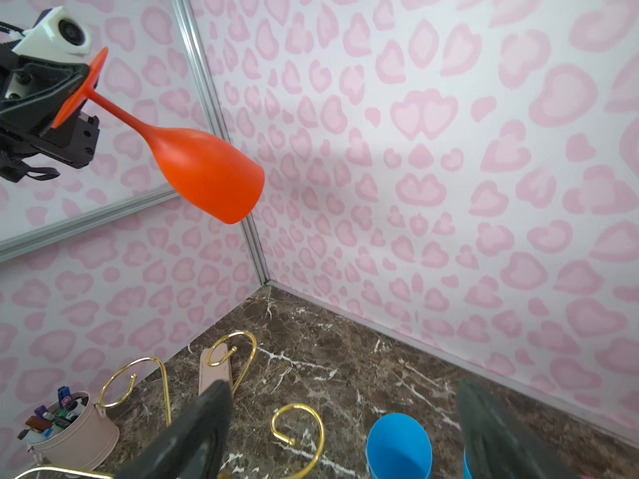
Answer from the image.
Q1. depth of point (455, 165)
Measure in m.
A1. approx. 0.456 m

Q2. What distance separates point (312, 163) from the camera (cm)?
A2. approx. 66.9 cm

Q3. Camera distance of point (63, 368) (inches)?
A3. approx. 26.5 in

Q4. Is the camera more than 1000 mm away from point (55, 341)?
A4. no

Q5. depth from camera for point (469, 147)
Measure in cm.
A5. approx. 43.2 cm

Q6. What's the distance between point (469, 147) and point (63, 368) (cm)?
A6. approx. 97.6 cm

